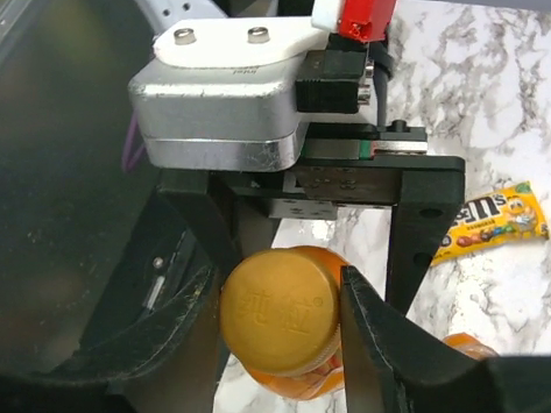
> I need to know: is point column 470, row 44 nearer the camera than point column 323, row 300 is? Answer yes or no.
no
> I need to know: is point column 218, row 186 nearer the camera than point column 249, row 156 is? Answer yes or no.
no
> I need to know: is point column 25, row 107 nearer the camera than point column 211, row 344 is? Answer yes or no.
no
